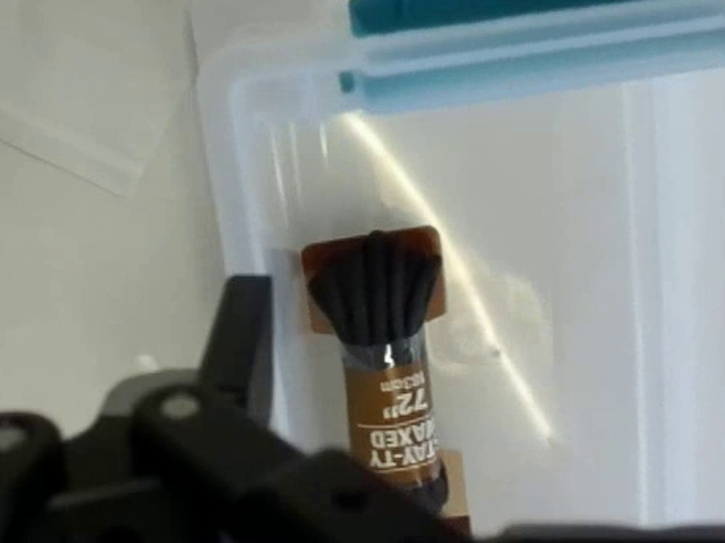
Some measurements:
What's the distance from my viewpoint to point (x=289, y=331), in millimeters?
Estimated at 357 millimeters.

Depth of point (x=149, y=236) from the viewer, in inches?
I'd estimate 13 inches.

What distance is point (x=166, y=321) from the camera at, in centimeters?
Point (x=166, y=321) sits about 35 centimeters away.

